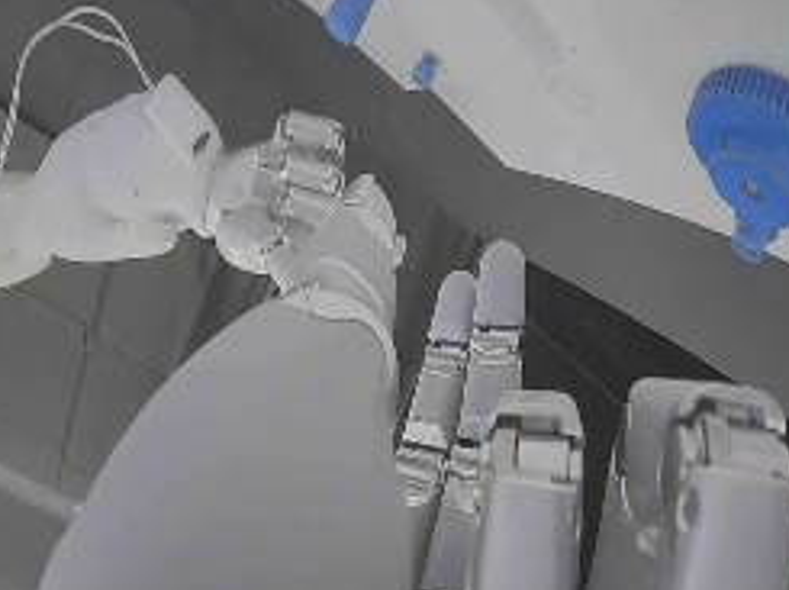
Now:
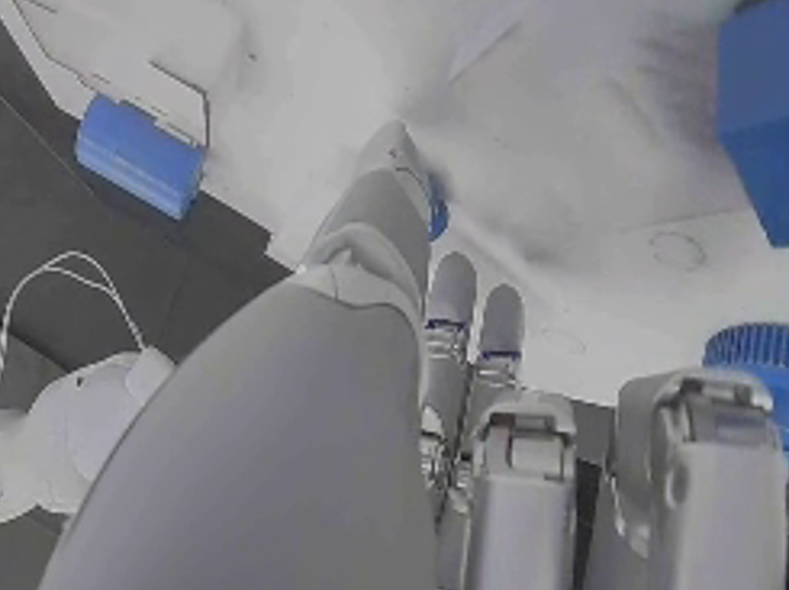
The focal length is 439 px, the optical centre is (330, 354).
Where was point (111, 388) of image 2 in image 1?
[127, 121]
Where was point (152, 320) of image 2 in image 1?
hidden
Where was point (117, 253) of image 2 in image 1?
[127, 26]
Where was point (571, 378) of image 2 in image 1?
[577, 154]
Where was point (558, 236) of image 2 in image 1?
out of view
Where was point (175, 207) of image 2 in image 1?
out of view
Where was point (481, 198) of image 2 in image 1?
out of view
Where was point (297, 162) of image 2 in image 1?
out of view
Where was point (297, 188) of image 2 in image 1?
out of view
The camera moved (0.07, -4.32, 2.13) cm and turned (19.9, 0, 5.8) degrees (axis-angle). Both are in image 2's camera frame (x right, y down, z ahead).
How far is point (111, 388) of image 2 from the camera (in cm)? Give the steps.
Match in image 1: (127, 121)
Lens distortion: too large to triangulate
Estimated depth ≈ 34.5 cm
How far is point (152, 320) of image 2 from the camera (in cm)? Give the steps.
Match in image 1: hidden, so can't triangulate
Estimated depth ≈ 108.9 cm
